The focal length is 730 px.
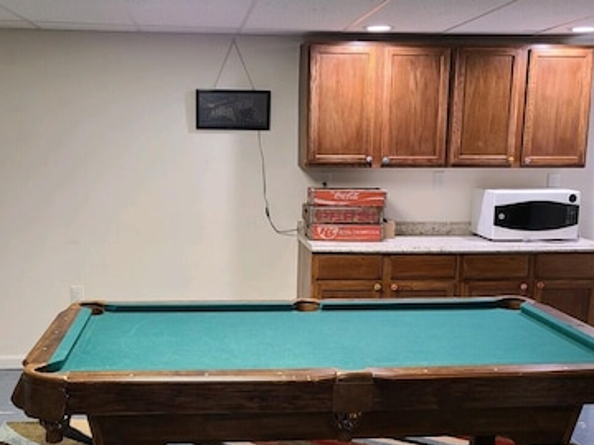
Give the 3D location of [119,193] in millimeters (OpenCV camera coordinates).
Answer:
(-1192, -191, 4863)

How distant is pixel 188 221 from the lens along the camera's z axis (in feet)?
16.2

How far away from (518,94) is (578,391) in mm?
2844

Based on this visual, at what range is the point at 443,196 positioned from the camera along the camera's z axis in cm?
518

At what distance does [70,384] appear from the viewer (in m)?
2.11

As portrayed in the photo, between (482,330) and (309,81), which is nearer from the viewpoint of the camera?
(482,330)

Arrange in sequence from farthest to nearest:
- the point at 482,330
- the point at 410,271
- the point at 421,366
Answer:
the point at 410,271
the point at 482,330
the point at 421,366

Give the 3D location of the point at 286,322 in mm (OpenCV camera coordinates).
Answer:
(-45, 415, 2990)

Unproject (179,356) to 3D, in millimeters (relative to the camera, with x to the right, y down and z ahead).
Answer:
(-409, 466, 2473)

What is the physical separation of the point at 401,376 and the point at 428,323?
76 cm

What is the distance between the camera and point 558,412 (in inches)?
101

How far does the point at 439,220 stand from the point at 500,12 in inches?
63.3

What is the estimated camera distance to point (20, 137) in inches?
186

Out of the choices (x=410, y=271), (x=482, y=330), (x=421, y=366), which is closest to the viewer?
(x=421, y=366)

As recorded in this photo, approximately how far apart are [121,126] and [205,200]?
0.73 meters

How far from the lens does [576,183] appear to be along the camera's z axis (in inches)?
207

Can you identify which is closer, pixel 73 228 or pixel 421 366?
pixel 421 366

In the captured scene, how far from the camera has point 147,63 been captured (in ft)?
15.7

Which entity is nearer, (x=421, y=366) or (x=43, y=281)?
(x=421, y=366)

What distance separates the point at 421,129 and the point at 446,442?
6.62 feet

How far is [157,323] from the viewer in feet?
9.61

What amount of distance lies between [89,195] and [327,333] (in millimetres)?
2588

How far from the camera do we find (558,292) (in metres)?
4.72
